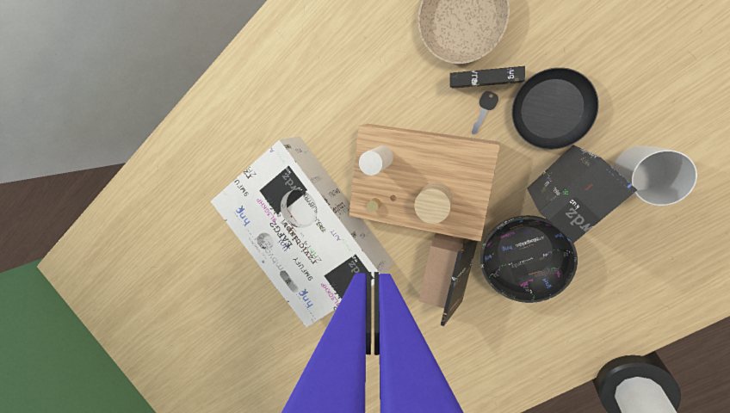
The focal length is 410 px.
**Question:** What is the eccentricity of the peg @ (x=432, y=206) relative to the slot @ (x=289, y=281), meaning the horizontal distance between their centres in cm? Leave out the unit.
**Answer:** 22.8

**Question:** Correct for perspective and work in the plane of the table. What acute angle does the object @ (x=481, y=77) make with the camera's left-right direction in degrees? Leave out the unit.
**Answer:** 4

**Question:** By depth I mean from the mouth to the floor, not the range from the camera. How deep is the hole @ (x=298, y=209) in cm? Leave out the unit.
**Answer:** 1.7

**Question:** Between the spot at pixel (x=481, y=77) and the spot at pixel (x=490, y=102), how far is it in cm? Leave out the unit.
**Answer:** 5.2

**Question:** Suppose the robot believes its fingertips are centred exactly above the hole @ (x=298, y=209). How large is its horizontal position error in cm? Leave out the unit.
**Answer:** 20.7

